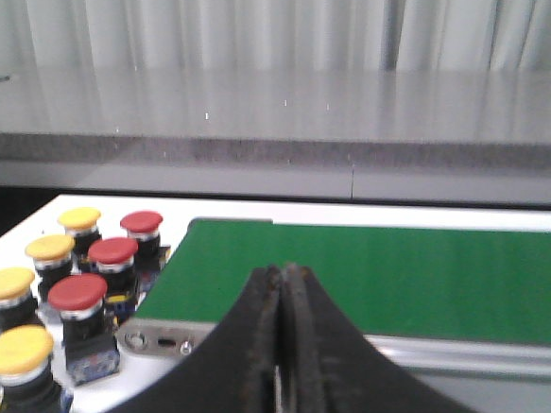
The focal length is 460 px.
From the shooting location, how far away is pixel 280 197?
2.080 ft

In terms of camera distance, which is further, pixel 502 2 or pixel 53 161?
pixel 502 2

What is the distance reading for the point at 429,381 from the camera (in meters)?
0.313

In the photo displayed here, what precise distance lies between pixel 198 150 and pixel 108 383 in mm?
332

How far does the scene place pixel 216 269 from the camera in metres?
0.360

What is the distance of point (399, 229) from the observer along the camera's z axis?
415 millimetres

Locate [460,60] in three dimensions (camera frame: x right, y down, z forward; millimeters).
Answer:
(411, -323, 1021)

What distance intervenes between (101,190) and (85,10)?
0.627 metres

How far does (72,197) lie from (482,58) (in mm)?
878

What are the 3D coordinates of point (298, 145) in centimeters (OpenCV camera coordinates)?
(2.9, -7.8, 58.7)

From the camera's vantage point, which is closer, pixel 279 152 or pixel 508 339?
pixel 508 339

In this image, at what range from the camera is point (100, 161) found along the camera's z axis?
64.2 centimetres

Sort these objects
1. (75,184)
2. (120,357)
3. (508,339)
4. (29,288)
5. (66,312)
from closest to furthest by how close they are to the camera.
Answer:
(508,339) < (66,312) < (29,288) < (120,357) < (75,184)

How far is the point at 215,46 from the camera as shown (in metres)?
1.059

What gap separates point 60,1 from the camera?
106.9 cm

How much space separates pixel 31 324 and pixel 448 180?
479 millimetres

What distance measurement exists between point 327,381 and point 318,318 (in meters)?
0.023

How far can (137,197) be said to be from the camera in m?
0.661

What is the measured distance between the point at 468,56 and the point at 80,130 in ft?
2.699

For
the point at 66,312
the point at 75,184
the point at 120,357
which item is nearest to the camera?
the point at 66,312

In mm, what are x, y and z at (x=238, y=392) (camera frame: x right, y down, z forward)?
(-5, 25, 64)

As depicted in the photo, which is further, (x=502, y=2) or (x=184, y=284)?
(x=502, y=2)

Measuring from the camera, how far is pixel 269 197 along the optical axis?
0.636 metres
